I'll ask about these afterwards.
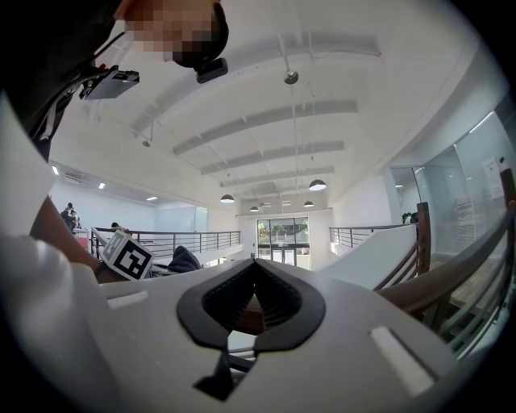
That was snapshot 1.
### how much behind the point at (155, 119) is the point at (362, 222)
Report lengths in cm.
approx. 105 centimetres

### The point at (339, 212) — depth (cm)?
approx. 458 centimetres

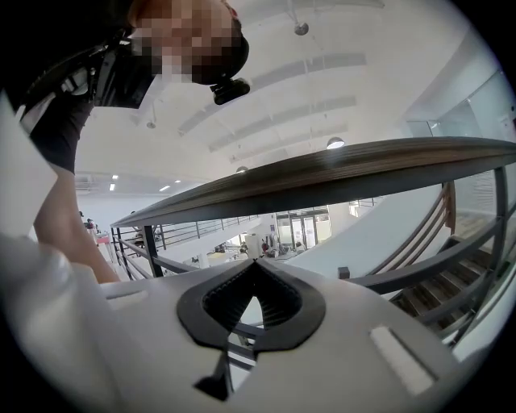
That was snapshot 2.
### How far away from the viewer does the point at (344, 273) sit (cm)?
approx. 112 centimetres

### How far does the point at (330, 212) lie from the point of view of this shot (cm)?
approx. 598 centimetres

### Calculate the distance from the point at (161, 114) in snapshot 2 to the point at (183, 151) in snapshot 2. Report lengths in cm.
approx. 128 centimetres

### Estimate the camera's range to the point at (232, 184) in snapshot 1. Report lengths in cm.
approx. 528 centimetres

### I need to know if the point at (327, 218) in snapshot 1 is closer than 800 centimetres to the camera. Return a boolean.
true

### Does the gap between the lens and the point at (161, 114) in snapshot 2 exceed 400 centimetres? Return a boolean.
false

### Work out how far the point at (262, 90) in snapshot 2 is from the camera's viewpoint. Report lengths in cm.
approx. 204 centimetres

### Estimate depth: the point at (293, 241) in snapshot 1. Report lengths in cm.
approx. 655 centimetres

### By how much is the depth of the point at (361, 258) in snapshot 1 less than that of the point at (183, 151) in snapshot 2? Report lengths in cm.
213 centimetres

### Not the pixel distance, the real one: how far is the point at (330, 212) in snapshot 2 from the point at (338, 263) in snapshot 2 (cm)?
approx. 561 centimetres

